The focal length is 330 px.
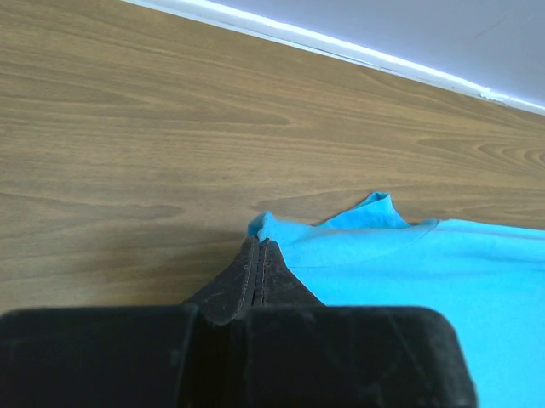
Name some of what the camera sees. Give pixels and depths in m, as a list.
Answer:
- pinched fabric (271, 228): 0.238 m

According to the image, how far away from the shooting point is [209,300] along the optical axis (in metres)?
0.08

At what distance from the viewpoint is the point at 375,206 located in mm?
288

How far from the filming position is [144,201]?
21.5cm

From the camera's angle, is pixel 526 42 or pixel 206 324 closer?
pixel 206 324

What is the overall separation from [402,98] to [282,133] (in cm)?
15.2

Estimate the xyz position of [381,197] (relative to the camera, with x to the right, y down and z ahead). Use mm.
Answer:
(95, -10, 296)

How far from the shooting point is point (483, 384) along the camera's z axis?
0.29 m

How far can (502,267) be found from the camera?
335 mm

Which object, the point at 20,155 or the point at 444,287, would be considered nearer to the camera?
the point at 20,155

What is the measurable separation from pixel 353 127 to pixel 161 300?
8.51 inches

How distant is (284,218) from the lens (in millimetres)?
256

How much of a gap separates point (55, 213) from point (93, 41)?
0.12 meters

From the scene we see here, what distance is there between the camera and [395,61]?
0.34 metres

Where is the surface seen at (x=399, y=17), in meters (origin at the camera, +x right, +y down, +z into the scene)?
(0.111, -0.170, 0.293)

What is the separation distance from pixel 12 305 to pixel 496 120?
0.50 meters

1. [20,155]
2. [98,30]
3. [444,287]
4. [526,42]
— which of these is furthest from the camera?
[526,42]

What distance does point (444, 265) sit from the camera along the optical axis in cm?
29.9
